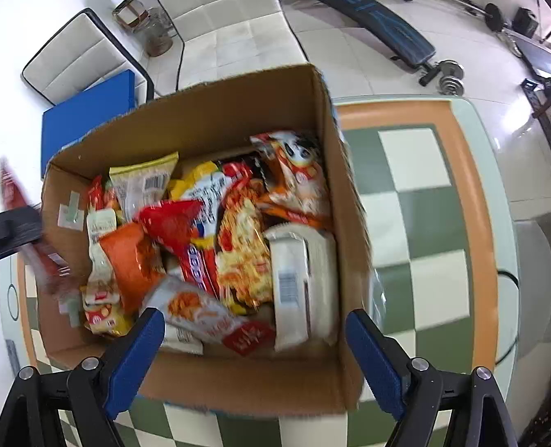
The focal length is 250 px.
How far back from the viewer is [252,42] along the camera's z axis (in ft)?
2.320

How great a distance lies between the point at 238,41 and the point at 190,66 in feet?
0.624

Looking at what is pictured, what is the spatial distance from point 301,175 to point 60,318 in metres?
0.345

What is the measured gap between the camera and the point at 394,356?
0.072 m

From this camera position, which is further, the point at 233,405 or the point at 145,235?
the point at 145,235

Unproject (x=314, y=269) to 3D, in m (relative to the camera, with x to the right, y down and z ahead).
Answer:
(0.032, 0.038, 0.203)

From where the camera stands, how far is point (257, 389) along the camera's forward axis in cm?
16.9

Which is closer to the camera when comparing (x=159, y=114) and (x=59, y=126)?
(x=159, y=114)

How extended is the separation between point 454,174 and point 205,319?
0.331 meters

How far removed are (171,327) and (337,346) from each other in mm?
183

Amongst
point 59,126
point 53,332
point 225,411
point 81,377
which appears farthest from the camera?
point 59,126

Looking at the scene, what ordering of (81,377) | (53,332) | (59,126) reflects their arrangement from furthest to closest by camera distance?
(59,126)
(53,332)
(81,377)

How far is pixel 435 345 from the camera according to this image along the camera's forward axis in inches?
8.69

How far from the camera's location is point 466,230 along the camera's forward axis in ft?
0.780

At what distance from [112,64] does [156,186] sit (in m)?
0.844

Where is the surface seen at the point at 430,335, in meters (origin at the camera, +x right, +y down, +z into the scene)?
(0.179, 0.121, 0.225)

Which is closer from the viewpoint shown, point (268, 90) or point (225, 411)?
point (225, 411)

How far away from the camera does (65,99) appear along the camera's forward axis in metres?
0.688

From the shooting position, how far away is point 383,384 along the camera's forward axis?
6.8 cm

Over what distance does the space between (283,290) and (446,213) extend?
0.211 meters

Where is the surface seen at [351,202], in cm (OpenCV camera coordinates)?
(5.0, -1.4, 16.0)

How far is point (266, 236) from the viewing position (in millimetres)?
213

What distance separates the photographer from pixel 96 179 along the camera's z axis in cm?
27.7
